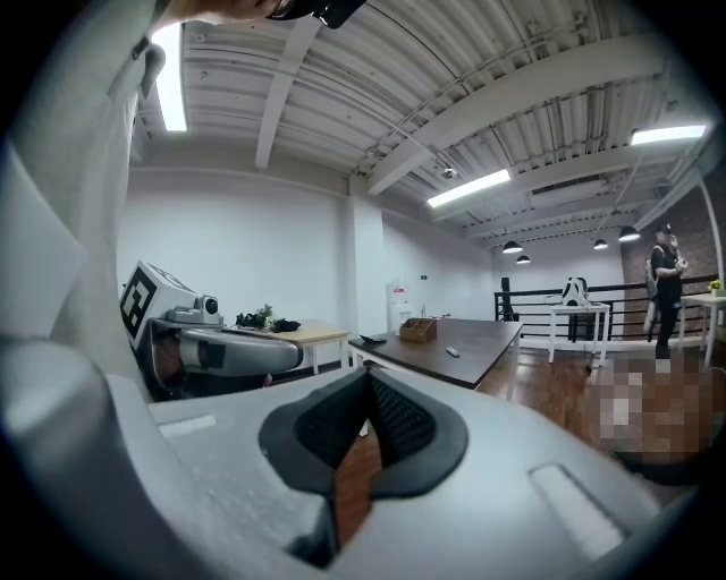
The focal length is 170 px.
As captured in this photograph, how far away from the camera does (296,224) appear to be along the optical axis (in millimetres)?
2069

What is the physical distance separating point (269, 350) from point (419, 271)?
3.43 metres

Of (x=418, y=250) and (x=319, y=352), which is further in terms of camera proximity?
(x=418, y=250)

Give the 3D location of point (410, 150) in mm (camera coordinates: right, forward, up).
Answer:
(502, 1650, 1602)

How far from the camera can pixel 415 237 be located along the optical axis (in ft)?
10.91

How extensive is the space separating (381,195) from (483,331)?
263.6 centimetres

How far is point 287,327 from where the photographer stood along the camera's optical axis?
1.33m

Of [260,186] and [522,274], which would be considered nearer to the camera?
[260,186]

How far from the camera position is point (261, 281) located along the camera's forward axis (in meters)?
1.82

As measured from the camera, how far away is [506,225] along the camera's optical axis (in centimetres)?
359.0

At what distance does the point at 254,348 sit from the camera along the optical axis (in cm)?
11.6

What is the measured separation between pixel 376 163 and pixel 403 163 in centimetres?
60.7

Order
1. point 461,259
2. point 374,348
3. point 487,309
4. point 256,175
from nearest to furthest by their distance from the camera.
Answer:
point 374,348
point 256,175
point 461,259
point 487,309

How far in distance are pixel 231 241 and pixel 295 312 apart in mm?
1134

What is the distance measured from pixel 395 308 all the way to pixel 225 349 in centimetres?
257.5

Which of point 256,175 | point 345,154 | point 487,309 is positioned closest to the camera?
point 256,175

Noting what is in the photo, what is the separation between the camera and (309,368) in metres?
2.01

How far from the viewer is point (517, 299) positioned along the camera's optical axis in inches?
184.34

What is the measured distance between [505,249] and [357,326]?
3916 mm

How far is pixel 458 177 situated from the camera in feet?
7.79

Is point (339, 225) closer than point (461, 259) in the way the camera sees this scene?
Yes

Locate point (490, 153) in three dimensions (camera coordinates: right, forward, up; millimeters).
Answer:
(1733, 1716, 1881)

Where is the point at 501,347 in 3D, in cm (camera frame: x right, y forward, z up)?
(68.0, 70.6, -30.3)
